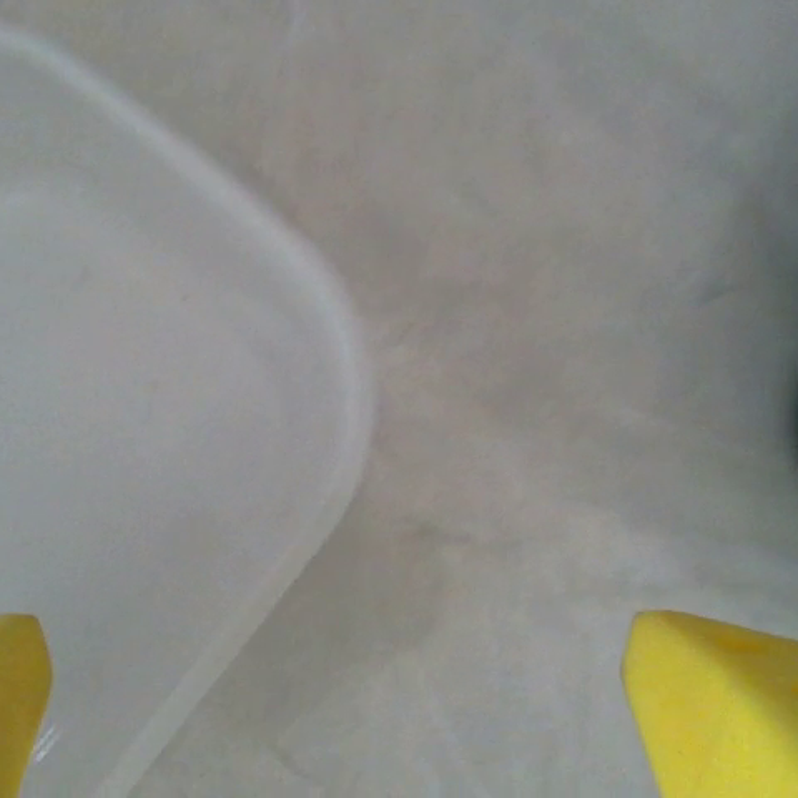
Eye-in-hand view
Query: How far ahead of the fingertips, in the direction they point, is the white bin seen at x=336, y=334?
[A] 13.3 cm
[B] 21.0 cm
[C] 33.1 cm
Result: [A] 13.3 cm
